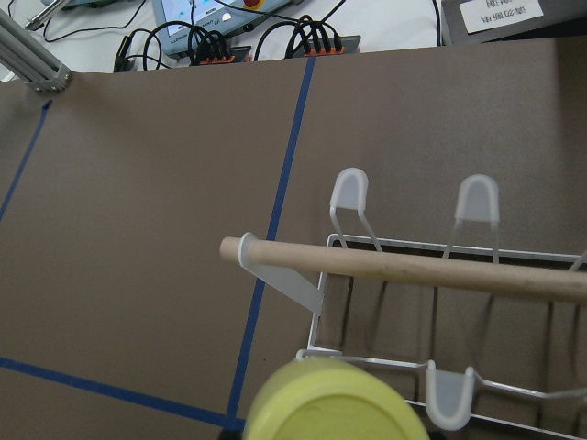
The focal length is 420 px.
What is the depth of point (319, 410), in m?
0.124
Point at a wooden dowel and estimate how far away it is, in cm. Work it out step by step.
Pixel: (548, 284)
Edges: (416, 284), (419, 255)
Apparent size = sqrt((419 - 416)**2 + (284 - 255)**2) = 29 px
Real size ~ 1.3 cm
Distance = focal length * real size / apparent size = 420 * 1.3 / 29 = 18.8 cm
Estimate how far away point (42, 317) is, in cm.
47.9
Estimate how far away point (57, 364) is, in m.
0.449
